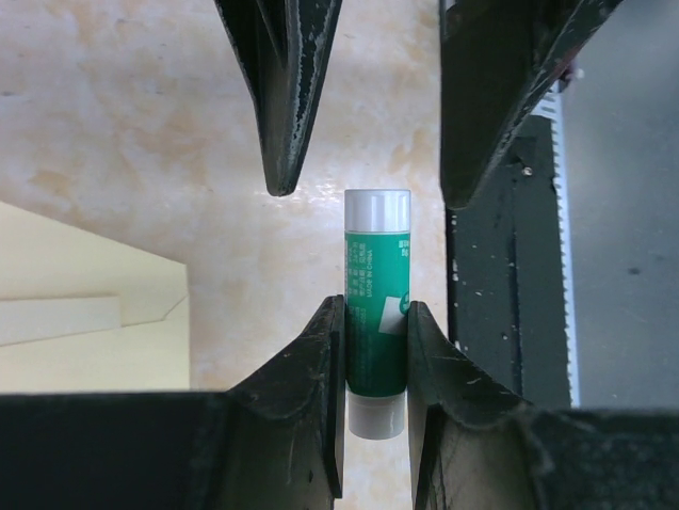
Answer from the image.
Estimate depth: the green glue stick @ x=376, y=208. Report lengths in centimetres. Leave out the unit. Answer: 12.8
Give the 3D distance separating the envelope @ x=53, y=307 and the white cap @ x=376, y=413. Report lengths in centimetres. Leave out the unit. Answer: 22.9
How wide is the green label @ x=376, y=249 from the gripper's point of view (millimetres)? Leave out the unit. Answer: 17
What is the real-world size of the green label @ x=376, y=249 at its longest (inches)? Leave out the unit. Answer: 1.9
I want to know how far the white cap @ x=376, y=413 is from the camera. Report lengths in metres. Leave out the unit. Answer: 0.134
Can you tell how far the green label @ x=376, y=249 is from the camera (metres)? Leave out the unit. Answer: 0.129
